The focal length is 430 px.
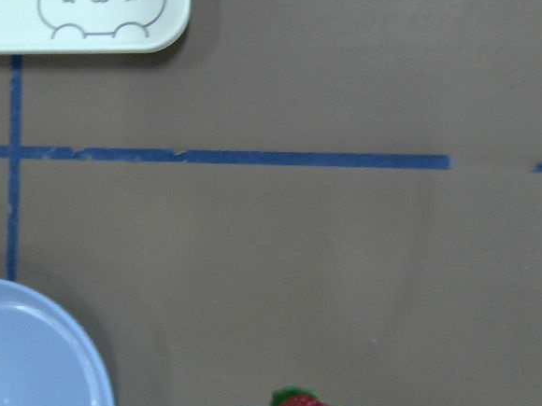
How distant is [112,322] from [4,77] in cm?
21.0

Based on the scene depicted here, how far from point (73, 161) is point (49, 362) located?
155 millimetres

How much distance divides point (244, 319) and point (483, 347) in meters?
0.163

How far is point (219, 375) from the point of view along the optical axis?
1.031ft

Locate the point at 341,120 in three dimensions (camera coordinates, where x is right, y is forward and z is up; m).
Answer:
(0.049, 0.303, 0.058)

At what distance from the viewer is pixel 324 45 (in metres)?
0.305

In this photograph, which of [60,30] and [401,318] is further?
[60,30]

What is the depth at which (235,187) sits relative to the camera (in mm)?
313

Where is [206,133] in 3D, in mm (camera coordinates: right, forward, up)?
(-47, 316, 51)

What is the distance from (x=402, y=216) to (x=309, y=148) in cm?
7.9

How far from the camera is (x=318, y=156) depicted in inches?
12.04

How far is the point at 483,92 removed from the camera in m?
0.292

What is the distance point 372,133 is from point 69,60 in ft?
0.768

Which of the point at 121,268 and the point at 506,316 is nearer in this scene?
the point at 506,316

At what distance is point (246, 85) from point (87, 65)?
124 mm

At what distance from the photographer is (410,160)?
29.7cm

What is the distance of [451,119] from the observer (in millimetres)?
294

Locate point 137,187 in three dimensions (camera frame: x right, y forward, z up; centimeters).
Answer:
(-10.0, 32.2, 1.2)

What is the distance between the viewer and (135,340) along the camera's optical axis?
0.322m

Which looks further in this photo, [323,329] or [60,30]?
[60,30]

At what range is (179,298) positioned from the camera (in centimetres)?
31.8
